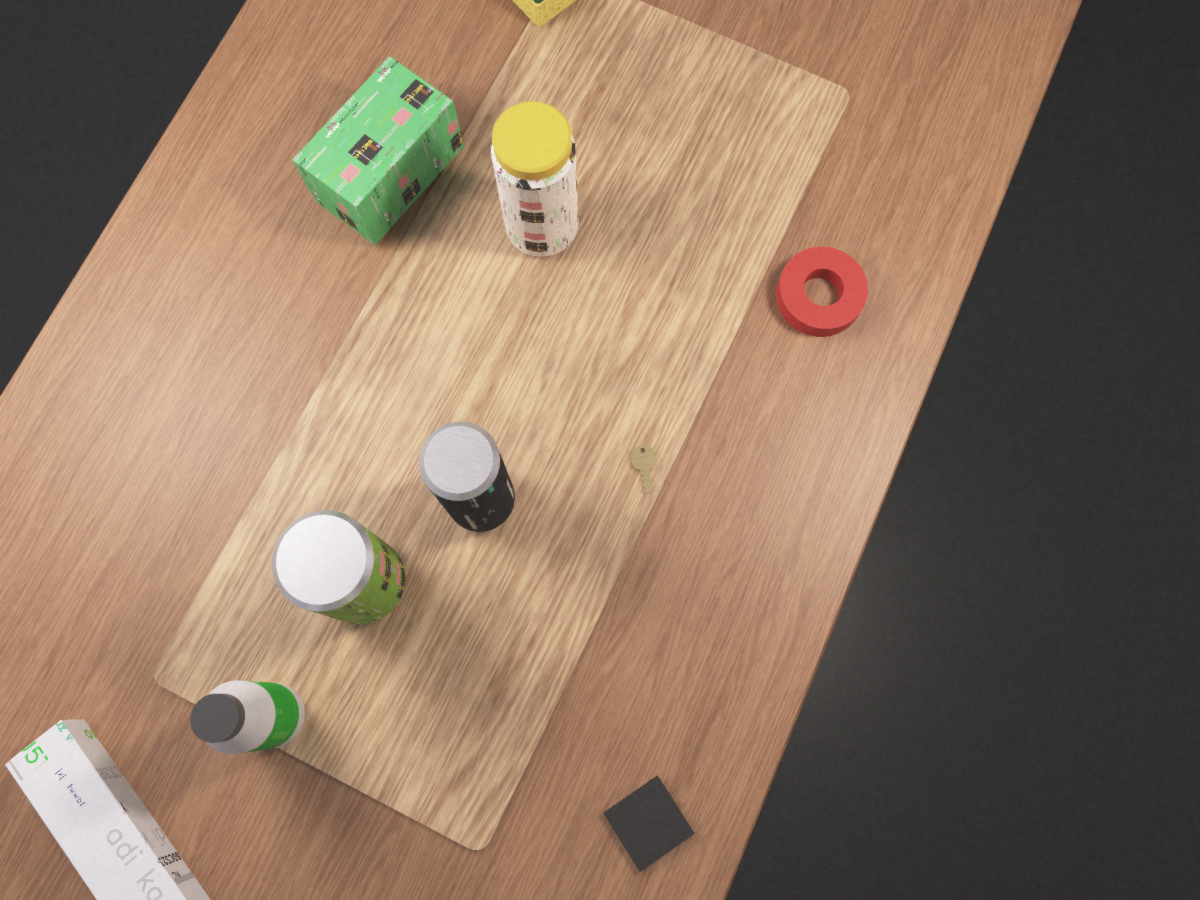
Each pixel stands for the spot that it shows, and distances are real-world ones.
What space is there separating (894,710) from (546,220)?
97.1 centimetres

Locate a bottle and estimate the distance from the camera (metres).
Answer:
(248, 716), 0.659 metres

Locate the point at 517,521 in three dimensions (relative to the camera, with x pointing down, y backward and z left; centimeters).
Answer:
(5.5, -79.2, 6.4)

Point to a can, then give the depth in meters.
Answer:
[337,568], 0.661 meters

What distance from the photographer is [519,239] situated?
81.8 centimetres

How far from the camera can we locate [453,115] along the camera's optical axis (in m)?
0.817

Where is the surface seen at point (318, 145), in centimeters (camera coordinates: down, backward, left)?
(-23.5, -79.2, 21.7)

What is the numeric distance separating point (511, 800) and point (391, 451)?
0.278 m

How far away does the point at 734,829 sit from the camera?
74.2cm

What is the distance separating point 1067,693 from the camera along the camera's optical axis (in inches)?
57.09

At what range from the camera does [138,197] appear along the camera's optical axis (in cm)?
85.9

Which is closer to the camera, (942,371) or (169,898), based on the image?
(169,898)

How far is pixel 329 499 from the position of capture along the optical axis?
2.611 feet

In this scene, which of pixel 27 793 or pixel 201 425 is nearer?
pixel 27 793

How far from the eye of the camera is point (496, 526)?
78.2 centimetres

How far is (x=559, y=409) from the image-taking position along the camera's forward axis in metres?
0.814

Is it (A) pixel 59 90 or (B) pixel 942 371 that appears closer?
(B) pixel 942 371

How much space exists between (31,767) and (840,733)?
1.042m

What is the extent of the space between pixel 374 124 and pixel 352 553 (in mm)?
346
